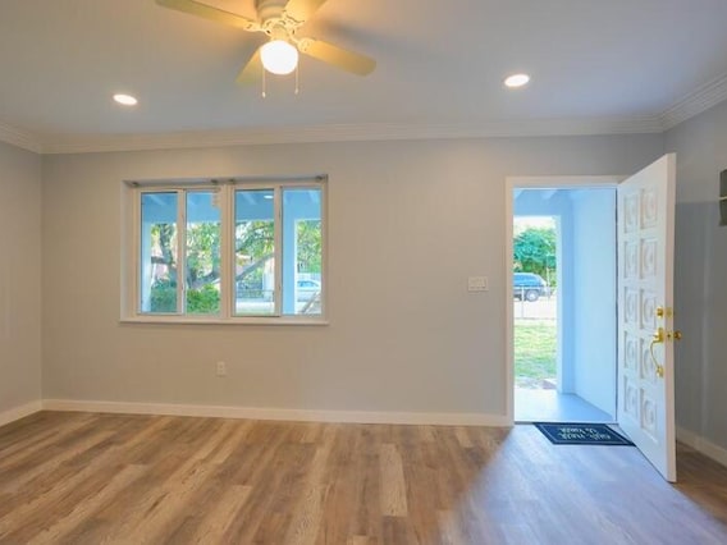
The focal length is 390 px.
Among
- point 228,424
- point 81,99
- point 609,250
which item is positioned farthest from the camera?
point 609,250

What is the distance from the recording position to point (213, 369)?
3.53 meters

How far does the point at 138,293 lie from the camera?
3.71 meters

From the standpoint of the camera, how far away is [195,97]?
9.07 feet

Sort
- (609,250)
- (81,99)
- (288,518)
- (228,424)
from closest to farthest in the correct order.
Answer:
(288,518) < (81,99) < (228,424) < (609,250)

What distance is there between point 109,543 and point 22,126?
11.0 feet

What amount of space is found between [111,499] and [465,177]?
3.37 m

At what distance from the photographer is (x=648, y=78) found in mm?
2650

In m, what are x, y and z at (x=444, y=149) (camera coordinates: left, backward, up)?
(-0.69, -3.40, 1.07)

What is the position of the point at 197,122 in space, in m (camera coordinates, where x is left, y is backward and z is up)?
(1.39, -3.20, 1.26)

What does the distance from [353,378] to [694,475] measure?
2380 millimetres

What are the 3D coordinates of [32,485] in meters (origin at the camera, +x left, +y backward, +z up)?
(2.03, -2.30, -1.31)

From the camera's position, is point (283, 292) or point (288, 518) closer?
point (288, 518)

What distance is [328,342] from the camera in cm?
345

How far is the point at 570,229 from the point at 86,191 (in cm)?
524

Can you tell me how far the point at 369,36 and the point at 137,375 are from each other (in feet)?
11.3

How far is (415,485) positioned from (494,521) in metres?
0.49

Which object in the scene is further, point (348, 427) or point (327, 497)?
point (348, 427)

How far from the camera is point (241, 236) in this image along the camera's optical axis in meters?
3.66

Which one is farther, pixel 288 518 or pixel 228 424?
pixel 228 424

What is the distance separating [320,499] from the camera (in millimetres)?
2233

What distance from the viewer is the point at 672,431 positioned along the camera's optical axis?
248cm

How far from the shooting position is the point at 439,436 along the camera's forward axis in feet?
10.3
